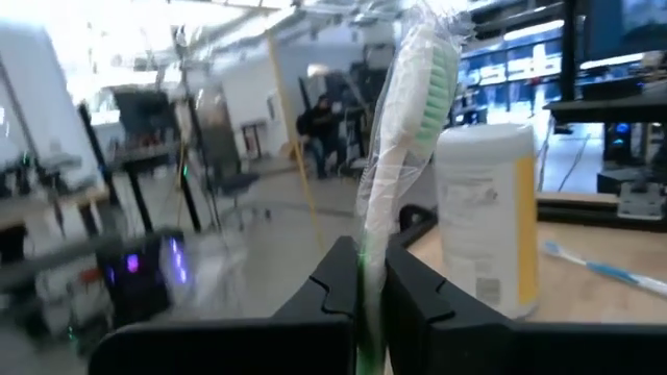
Question: left or right of the gripper, the plastic-wrapped toothbrush at column 411, row 94?
Answer: Right

Question: As viewed from the wrist camera, by how much is the plastic-wrapped toothbrush at column 411, row 94 above or below the gripper's line, in centimeters? A rough figure will do.
Answer: Up by 5 centimetres

